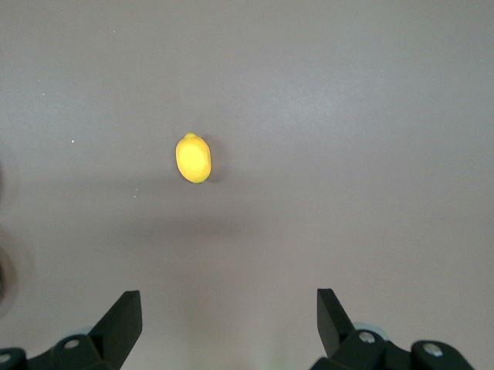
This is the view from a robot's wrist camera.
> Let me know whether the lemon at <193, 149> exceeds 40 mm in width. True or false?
true
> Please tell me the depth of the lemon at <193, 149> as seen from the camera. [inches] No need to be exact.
20 in.
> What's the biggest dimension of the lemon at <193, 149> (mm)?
It's about 86 mm long.
